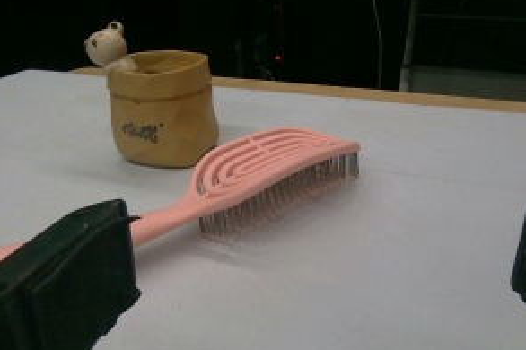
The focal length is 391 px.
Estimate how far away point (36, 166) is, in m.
0.325
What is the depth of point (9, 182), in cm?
30.5
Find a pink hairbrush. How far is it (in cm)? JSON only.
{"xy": [255, 180], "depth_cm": 22.0}
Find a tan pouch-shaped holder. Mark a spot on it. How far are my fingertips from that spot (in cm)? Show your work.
Where the fingertips would meet: at (320, 232), depth ≈ 11.2 cm
Tan pouch-shaped holder: at (162, 106), depth ≈ 28.0 cm
Ahead = object depth - fingertip depth = 28.0 - 11.2 = 16.8 cm
Right of the fingertips ≈ -10.0 cm
Down from the fingertips ≈ -7.8 cm
Total distance = √(ahead² + right² + down²) = √(16.8² + (-10.0)² + (-7.8)²) = 21.0 cm
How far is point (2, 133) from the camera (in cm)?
38.8
